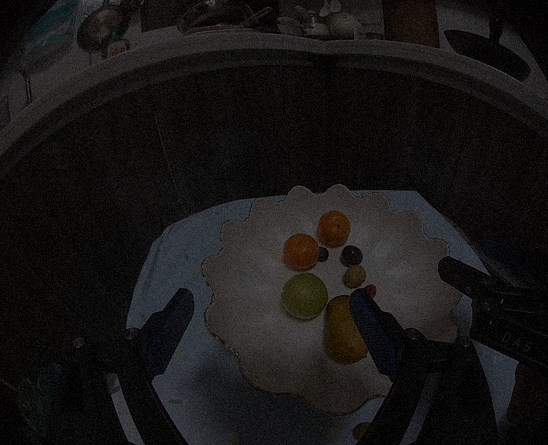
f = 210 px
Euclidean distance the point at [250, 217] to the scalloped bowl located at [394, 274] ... 20.8 centimetres
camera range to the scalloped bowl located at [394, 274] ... 24.4 centimetres
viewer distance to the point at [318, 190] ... 68.9 centimetres
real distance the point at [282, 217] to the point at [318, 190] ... 43.7 centimetres
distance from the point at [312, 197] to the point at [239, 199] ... 24.4 centimetres
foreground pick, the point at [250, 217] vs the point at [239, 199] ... the point at [250, 217]
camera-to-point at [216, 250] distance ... 31.2 centimetres
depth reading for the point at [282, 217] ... 29.4 centimetres
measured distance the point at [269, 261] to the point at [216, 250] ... 9.0 centimetres
